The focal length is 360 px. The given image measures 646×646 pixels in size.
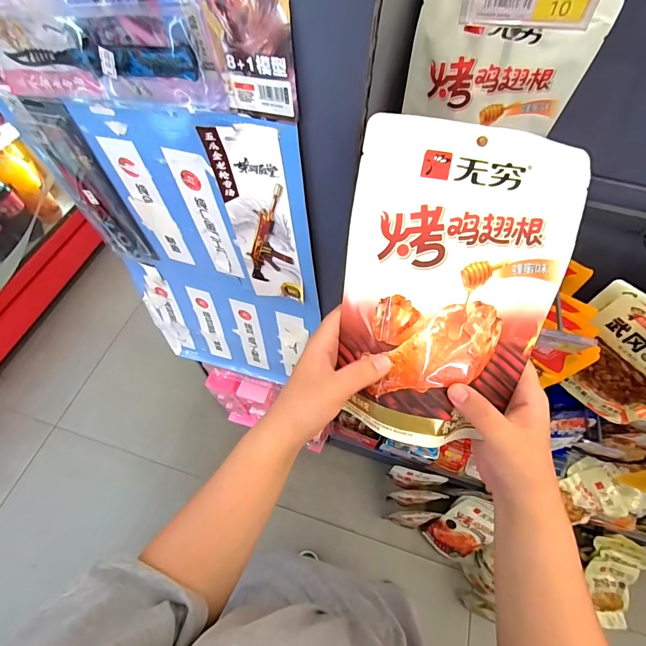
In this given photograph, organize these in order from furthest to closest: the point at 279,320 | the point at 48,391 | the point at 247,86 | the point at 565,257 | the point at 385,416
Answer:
the point at 48,391 > the point at 279,320 > the point at 385,416 > the point at 247,86 > the point at 565,257

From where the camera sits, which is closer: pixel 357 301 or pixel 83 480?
pixel 357 301

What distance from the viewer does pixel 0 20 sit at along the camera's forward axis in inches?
12.70

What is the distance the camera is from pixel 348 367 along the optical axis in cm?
27.7

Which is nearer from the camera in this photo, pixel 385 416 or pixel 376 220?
pixel 376 220

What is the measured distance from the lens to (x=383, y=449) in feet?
3.721

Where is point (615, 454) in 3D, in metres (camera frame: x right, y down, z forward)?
(0.679, 0.305, 0.831)

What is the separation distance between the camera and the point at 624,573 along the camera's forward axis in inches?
41.92

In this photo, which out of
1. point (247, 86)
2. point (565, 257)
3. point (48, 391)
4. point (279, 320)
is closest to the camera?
point (565, 257)

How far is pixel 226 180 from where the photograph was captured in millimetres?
375

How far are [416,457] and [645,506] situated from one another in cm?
61.6

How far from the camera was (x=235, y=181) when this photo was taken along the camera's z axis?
37.7cm

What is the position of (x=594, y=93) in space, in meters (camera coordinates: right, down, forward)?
(0.379, -0.320, 0.499)

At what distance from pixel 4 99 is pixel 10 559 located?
4.796 ft

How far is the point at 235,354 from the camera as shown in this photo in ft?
2.433

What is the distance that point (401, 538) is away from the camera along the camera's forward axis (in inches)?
46.65

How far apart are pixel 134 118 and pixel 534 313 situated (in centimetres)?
42.5

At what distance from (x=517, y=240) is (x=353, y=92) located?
0.179 m

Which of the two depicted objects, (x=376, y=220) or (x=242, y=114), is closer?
(x=376, y=220)

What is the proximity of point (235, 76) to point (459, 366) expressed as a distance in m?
0.296

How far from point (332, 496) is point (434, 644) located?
49.3 cm

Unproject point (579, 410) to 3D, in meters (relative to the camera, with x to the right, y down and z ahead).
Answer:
(0.543, 0.185, 0.758)

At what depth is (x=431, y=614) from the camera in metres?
1.077
